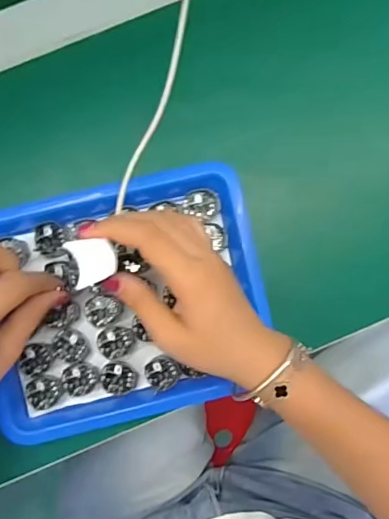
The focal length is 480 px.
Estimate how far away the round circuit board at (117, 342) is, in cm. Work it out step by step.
Opposite edges: (97, 342), (136, 342)
True span: about 3.1 cm
Span in pixels = 136 - 97 = 39 px
Distance = focal length * true span / span in pixels = 480 * 3.1 / 39 = 38.2 cm
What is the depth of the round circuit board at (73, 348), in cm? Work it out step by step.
Opposite edges: (52, 346), (90, 347)
True span: about 3.0 cm
Span in pixels = sqrt((90 - 52)^2 + (347 - 346)^2) = 38 px
Distance = focal length * true span / span in pixels = 480 * 3.0 / 38 = 37.9 cm
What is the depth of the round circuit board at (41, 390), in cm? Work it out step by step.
Opposite edges: (24, 392), (63, 392)
True span: about 3.0 cm
Span in pixels = 63 - 24 = 39 px
Distance = focal length * true span / span in pixels = 480 * 3.0 / 39 = 36.9 cm
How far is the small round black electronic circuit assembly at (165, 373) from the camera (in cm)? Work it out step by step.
Opposite edges: (148, 385), (173, 361)
True span: about 2.7 cm
Span in pixels = sqrt((173 - 148)^2 + (385 - 361)^2) = 35 px
Distance = focal length * true span / span in pixels = 480 * 2.7 / 35 = 37.0 cm
